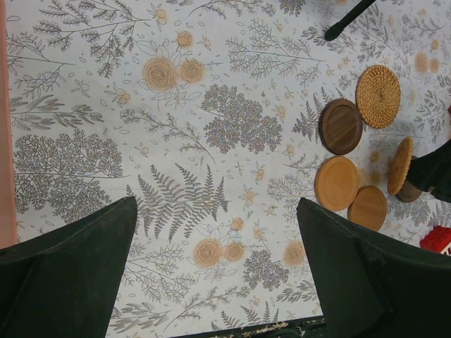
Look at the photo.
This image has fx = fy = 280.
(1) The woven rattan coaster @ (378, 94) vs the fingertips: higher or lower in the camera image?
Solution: higher
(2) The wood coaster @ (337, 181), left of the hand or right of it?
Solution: right
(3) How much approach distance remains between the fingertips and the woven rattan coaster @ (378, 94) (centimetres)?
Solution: 32.2
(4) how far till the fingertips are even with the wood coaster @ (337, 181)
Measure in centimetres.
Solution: 19.4
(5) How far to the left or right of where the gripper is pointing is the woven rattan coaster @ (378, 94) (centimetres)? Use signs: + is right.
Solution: 27.1
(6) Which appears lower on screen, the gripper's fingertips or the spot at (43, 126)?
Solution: the gripper's fingertips
